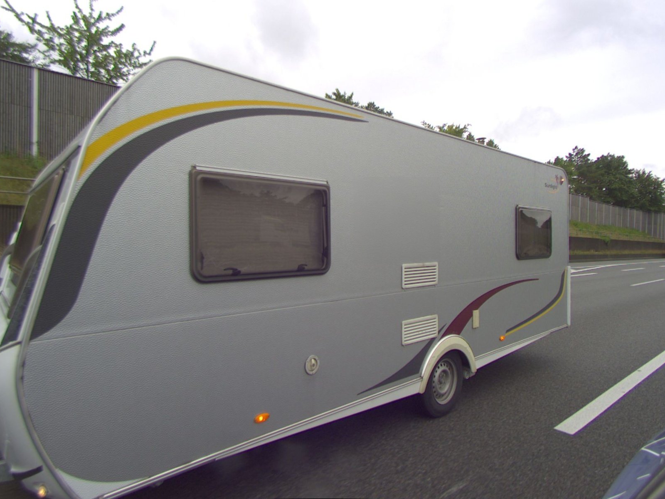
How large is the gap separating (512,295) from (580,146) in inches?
3228

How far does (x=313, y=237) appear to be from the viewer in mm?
2643

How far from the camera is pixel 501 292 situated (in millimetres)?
4303

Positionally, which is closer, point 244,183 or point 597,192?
point 244,183

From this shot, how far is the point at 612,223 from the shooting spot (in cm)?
7453

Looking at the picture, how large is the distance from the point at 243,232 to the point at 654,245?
304 feet

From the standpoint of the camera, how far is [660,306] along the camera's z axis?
35.6ft

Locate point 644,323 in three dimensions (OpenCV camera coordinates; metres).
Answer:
(6.15, 1.41, 8.34)

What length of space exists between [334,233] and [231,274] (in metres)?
0.91

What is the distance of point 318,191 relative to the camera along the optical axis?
2.71 m

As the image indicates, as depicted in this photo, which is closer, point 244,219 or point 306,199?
point 244,219

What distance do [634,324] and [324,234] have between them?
8.18 meters

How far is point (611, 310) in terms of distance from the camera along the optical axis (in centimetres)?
1007

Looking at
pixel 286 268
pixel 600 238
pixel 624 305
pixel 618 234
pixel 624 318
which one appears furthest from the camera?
pixel 618 234

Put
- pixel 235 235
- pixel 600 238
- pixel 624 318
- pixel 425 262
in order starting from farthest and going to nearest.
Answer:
pixel 600 238
pixel 624 318
pixel 425 262
pixel 235 235

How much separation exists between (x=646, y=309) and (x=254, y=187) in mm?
11392

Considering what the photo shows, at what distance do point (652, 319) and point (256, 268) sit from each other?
31.9ft

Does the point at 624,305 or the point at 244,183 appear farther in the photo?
the point at 624,305

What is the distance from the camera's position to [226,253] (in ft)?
7.22

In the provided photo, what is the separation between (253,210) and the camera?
7.66 ft

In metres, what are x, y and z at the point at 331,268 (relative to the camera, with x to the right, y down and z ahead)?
(-0.02, 0.12, 2.76)

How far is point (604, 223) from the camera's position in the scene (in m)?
69.3

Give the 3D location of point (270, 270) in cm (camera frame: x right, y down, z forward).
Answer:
(-37, 12, 243)
